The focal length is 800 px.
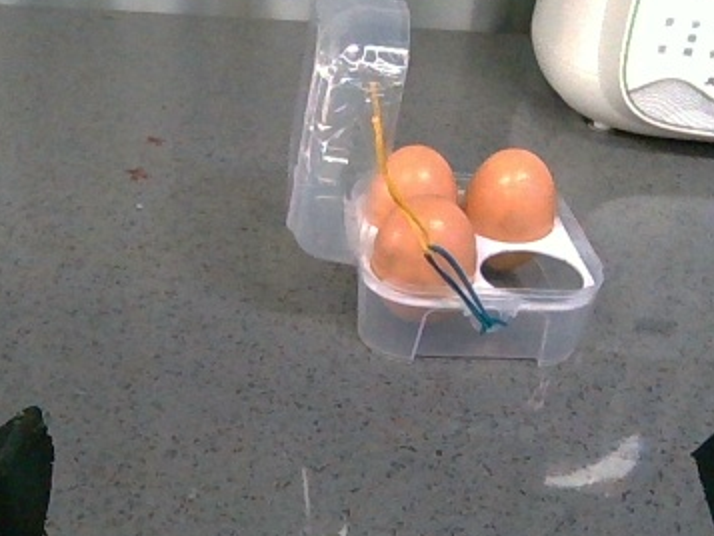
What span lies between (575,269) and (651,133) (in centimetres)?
23.2

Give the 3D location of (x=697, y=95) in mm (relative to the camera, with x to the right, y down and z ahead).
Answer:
(209, -107, 505)

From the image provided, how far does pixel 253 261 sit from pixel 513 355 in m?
0.131

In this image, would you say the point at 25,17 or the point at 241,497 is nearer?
the point at 241,497

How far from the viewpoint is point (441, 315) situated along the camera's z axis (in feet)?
1.043

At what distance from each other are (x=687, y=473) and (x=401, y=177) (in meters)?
0.159

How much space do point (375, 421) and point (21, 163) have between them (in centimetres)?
28.3

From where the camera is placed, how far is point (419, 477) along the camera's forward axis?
27.8cm

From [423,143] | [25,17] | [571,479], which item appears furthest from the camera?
[25,17]

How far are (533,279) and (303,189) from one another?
0.112 metres

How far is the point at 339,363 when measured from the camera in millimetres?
325

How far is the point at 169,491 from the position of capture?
26.2cm

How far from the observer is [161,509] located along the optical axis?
25.5 centimetres

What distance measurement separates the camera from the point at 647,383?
33.4 cm

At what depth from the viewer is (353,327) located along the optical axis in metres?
0.347

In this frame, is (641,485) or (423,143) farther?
(423,143)

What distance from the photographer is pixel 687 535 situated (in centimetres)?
26.8

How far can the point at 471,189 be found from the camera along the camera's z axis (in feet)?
1.200

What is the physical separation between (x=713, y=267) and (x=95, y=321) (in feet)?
1.010

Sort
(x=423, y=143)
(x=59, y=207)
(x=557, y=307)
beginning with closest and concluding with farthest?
(x=557, y=307) < (x=59, y=207) < (x=423, y=143)

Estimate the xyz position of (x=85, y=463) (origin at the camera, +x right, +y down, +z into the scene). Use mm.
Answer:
(-94, 67, 268)

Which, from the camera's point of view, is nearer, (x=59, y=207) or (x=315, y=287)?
(x=315, y=287)

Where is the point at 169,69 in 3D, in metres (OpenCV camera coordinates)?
(-0.148, -0.156, 0.617)
